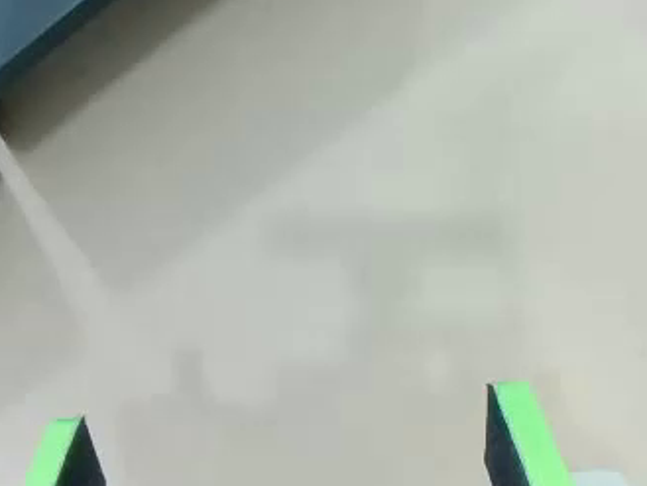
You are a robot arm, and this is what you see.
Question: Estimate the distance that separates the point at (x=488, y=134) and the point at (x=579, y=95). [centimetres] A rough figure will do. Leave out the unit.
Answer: 4

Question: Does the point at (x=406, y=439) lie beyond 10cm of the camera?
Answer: Yes

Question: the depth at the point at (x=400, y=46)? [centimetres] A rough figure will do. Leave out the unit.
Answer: 25

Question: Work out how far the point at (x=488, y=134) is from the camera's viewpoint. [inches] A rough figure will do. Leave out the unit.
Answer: 10

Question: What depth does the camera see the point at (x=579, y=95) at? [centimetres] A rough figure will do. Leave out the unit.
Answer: 24

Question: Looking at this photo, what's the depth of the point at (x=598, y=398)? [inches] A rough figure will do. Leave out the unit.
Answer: 9

